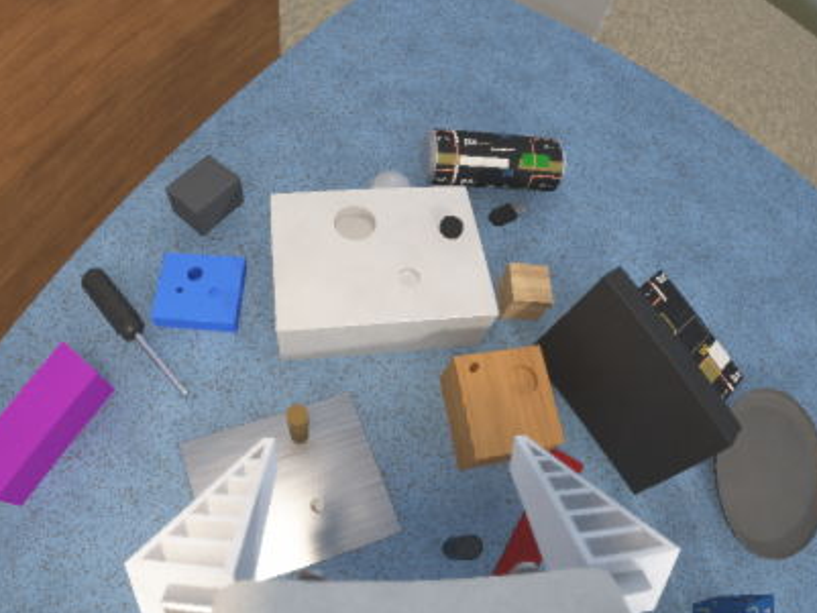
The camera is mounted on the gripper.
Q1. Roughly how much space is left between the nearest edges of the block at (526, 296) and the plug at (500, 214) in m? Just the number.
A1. 0.059

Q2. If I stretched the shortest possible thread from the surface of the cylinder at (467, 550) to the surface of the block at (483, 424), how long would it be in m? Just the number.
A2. 0.050

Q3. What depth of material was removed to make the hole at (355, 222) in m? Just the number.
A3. 0.014

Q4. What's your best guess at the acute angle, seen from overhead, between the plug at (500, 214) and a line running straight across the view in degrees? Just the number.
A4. 31

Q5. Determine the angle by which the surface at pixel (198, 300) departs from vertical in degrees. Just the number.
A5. 89

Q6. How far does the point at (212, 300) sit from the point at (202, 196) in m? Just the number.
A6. 0.091

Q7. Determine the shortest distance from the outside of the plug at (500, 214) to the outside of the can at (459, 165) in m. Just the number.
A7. 0.012

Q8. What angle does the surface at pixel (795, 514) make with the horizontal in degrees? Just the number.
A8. 1

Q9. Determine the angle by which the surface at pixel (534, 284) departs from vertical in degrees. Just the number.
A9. 90

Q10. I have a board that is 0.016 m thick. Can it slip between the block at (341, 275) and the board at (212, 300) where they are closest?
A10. yes

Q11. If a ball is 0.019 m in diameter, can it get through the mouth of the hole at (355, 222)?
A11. yes

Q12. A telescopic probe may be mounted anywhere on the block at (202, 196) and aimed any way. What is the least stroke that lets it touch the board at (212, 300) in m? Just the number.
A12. 0.028

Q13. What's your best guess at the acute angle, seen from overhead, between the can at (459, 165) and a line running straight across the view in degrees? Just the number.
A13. 4

